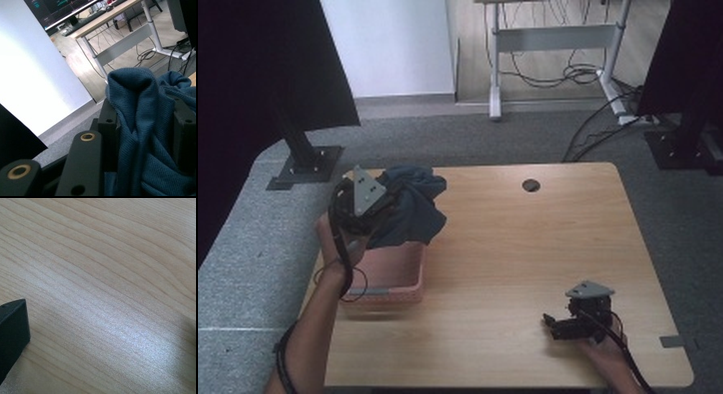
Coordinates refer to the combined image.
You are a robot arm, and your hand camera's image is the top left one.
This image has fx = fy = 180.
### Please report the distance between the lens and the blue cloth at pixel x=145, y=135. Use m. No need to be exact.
0.08

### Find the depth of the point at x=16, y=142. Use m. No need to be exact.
1.29

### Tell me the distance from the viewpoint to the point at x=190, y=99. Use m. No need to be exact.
0.10

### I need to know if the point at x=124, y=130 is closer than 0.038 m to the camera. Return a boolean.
False

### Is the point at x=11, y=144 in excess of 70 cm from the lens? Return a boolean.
True

